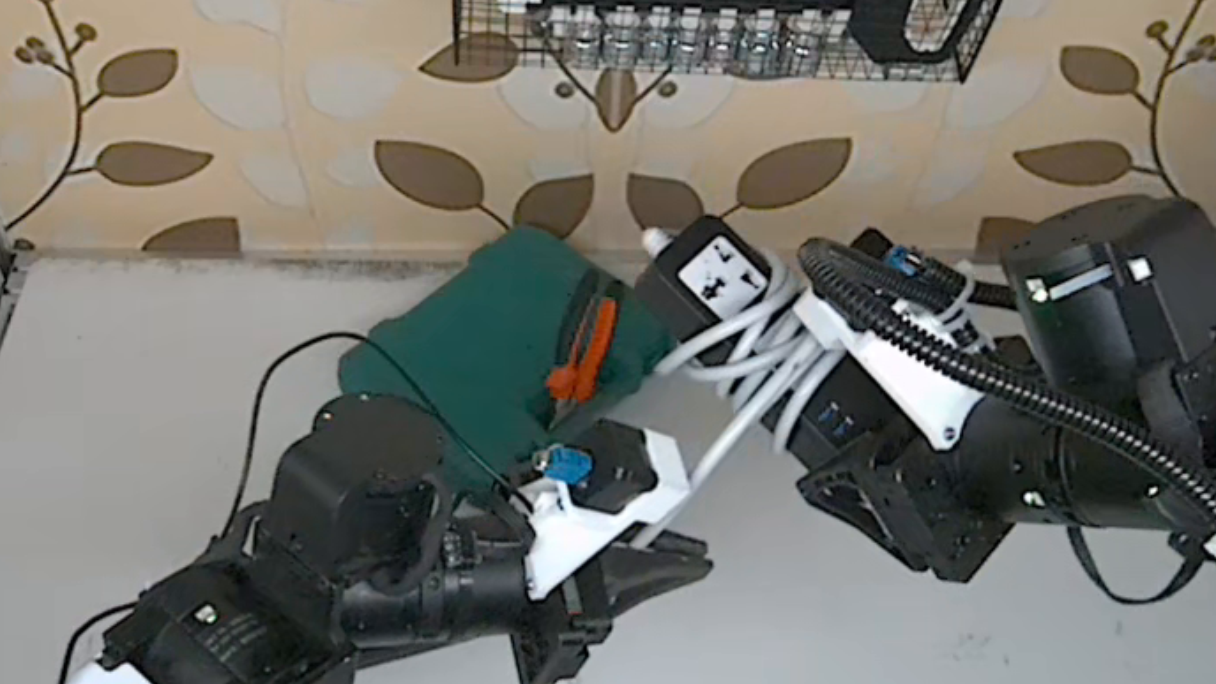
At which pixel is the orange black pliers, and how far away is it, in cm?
(571, 387), 106.9 cm
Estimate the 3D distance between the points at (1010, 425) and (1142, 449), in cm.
10.7
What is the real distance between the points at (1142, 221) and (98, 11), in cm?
88.2
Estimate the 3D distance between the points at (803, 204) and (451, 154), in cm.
33.2
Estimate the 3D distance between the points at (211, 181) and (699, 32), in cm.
51.6
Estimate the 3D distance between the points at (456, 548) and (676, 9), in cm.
45.1
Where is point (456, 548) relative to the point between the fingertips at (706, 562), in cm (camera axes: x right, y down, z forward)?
-12.2, -1.5, -6.6
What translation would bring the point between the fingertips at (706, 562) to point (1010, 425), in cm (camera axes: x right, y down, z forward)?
10.5, -7.3, -13.2
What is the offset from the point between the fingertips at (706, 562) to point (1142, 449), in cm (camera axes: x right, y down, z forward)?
10.8, -6.8, -23.9
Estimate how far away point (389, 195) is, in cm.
121.3
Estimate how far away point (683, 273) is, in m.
0.624
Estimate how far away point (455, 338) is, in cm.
110.5
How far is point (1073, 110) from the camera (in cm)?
113.0
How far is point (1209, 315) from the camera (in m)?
0.450
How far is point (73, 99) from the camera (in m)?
1.137
